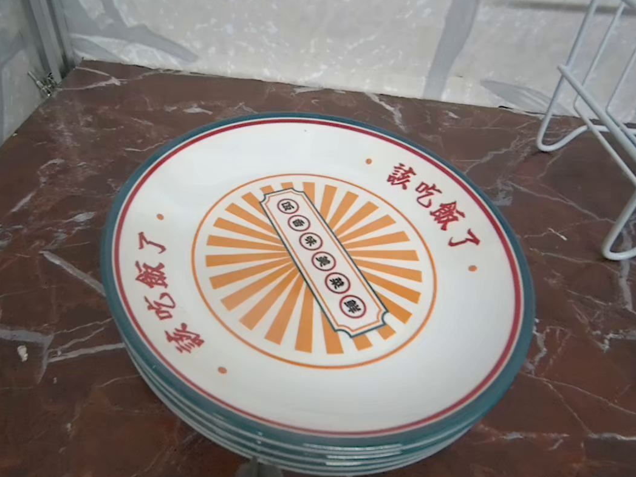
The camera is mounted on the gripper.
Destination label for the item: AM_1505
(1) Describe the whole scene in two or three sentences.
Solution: Several matching decorated plates are stacked on a brown-red surface with pale marble-like veins. Part of a white wire rack is visible on the right. Behind them is a pale wall with grey streaks.
(2) In terms of distance from the camera, does the surface at (474, 212) exceed the surface at (543, 92)?
Solution: No
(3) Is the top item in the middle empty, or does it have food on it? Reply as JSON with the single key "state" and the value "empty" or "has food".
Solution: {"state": "empty"}
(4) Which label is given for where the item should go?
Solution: The item should go to AM_1505.
(5) How far apart are the surface at (157, 11) and the stacked white plates at (315, 296) in real space, point to point? Tell me briefly.
Solution: About 34.1 cm, straight-line.
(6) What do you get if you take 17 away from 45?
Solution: Taking 17 away from 45 leaves 28.
(7) What's the camera's distance to the surface at (157, 11)? Tell me briefly.
Solution: Roughly 38.9 cm from the viewpoint.
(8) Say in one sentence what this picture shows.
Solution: A stack of round white plates with teal and red rims, red Chinese characters and an orange sunburst design sits on a dark reddish-brown marbled surface.
(9) Would the stacked white plates at (315, 296) be more than 40 cm from the camera in this shot?
Solution: No
